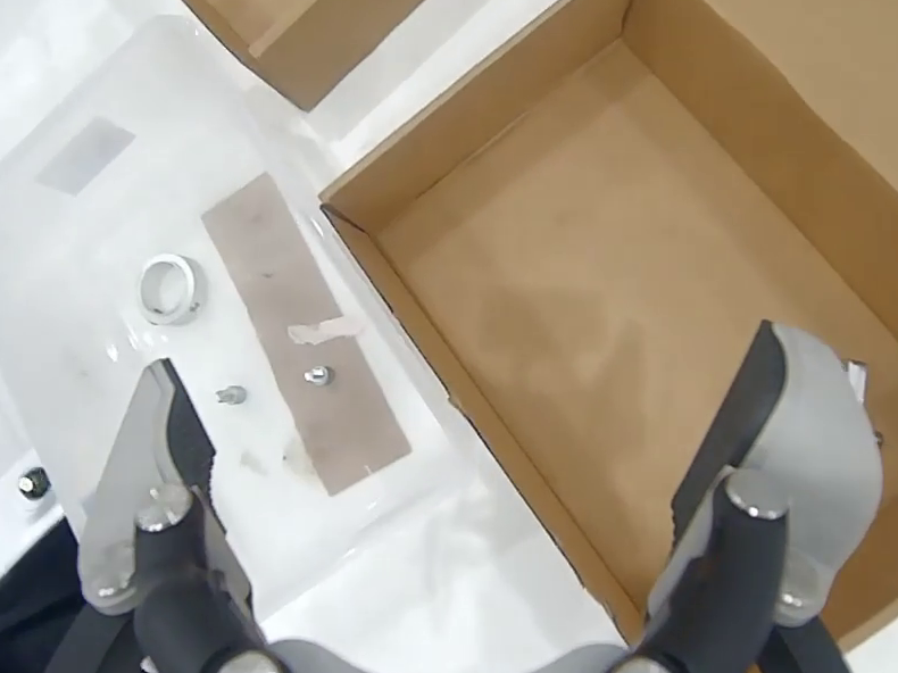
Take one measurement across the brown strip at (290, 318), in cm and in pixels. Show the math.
True size ≈ 21.3 cm
Edge pixels: (228, 197), (370, 473)
Size in pixels = sqrt((370 - 228)^2 + (473 - 197)^2) = 310 px
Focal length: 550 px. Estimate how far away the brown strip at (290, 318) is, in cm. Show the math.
Distance = focal length * true size / size in pixels = 550 * 21.3 / 310 = 37.8 cm
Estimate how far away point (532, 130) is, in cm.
34.1
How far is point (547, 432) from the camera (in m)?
0.321
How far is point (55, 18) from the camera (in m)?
0.428
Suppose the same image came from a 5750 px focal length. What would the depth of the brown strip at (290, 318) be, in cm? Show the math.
Distance = focal length * true size / size in pixels = 5750 * 21.3 / 310 = 395.1 cm
